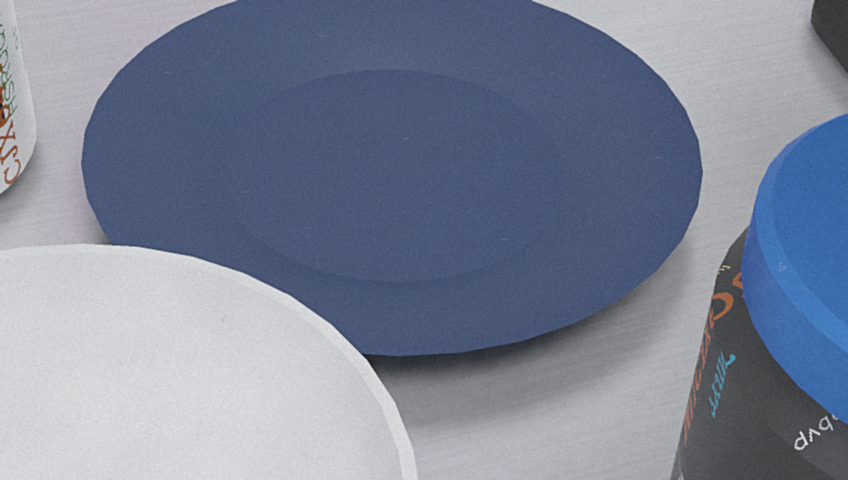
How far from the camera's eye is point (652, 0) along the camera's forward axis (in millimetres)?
509

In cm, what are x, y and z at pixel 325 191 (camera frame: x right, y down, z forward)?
(-2.9, -1.4, 41.5)

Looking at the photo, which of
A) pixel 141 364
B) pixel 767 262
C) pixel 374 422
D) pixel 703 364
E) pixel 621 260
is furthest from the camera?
pixel 621 260

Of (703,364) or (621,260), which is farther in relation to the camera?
(621,260)

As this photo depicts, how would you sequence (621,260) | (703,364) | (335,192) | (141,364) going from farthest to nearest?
(335,192), (621,260), (141,364), (703,364)

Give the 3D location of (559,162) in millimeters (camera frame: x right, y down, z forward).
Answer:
(41, -23, 429)

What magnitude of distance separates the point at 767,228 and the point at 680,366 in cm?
17.7

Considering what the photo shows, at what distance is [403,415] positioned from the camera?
0.36m

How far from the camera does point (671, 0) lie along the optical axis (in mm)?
510

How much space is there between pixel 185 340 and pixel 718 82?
216mm

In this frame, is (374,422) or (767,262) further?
(374,422)

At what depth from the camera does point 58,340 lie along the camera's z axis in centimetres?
34.1

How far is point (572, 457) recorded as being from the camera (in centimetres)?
34.7

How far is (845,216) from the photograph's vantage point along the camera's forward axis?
0.20 meters

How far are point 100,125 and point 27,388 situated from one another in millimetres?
104

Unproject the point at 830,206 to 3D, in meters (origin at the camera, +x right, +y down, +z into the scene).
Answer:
(0.058, -0.005, 0.203)

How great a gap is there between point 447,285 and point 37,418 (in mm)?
111

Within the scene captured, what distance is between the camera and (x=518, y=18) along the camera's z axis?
0.47 m

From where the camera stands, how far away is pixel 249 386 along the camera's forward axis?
33.4 centimetres

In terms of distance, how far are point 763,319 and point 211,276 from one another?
6.51 inches

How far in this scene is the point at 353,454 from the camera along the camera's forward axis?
1.022 ft

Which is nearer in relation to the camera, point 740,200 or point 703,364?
point 703,364

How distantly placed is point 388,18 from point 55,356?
183mm
